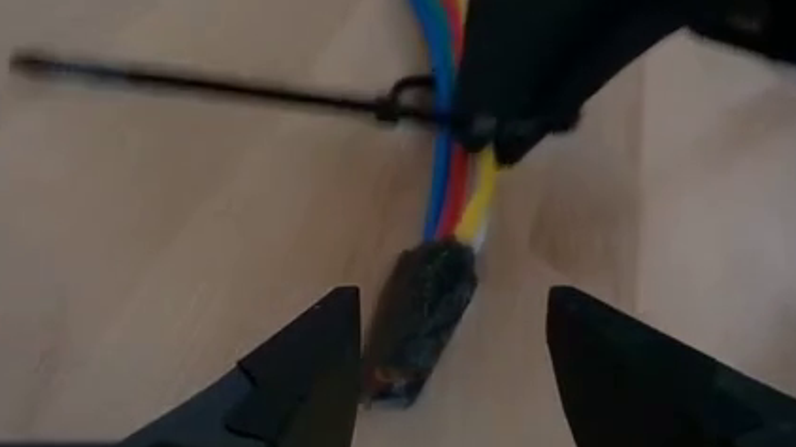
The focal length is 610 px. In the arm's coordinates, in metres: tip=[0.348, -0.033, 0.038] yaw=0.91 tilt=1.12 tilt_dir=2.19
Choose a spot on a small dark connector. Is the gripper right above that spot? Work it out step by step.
Small dark connector: pixel (421, 325)
Going straight down, the gripper lands at: (387, 368)
Gap right in the picture ≈ 0.006 m
Gap up in the picture ≈ 0.010 m
Picture right, in the arm's axes = (cos(yaw), sin(yaw)) = (cos(0.91), sin(0.91)) = (0.614, 0.790)
Picture up, in the arm's axes = (-sin(yaw), cos(yaw)) = (-0.790, 0.614)
Move = gap right · picture right + gap up · picture up = 0.006 · (0.614, 0.790) + 0.010 · (-0.790, 0.614) = (-0.004, 0.011) m
Target = tip + move = (0.348, -0.033) + (-0.004, 0.011) = (0.344, -0.022) m
Length of the move = √((-0.004)² + 0.011²) = 0.012 m
Lined up (within 0.02 m)? 0.012 < 0.02, so yes
